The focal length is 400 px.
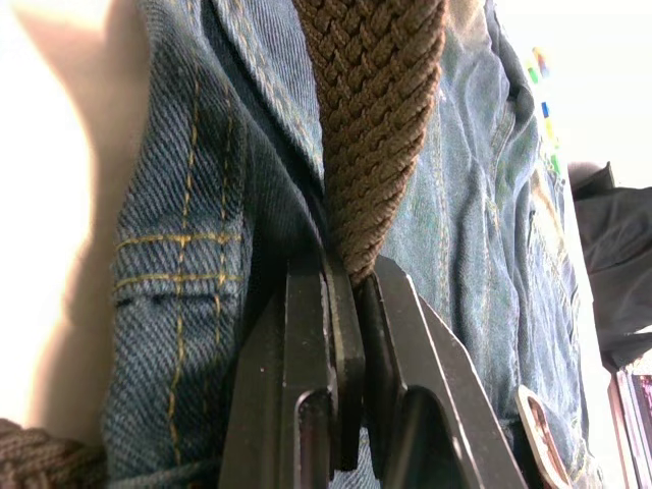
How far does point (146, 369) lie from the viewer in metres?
0.065

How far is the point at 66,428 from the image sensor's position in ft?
0.199

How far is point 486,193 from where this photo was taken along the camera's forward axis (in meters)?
0.234

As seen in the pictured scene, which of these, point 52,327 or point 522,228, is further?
point 522,228

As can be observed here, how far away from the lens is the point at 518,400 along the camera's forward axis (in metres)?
0.185

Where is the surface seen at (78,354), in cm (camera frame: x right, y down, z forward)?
(-3.9, 1.8, 6.5)

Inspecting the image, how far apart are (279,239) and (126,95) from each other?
0.043 meters

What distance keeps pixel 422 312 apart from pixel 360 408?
0.74 inches

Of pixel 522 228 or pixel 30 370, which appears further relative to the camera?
pixel 522 228

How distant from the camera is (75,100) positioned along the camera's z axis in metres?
0.074

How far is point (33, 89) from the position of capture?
7.0cm

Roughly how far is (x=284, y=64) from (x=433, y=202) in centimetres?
9.1

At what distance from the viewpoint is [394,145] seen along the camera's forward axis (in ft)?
0.209

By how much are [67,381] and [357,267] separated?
0.052 meters

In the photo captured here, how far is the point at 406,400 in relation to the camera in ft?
0.188

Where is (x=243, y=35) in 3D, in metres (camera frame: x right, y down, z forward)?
(-0.020, -0.055, 0.104)

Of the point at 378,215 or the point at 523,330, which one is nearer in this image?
the point at 378,215

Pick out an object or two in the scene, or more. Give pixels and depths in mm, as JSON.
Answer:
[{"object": "braided belt", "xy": [377, 122], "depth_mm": 63}]
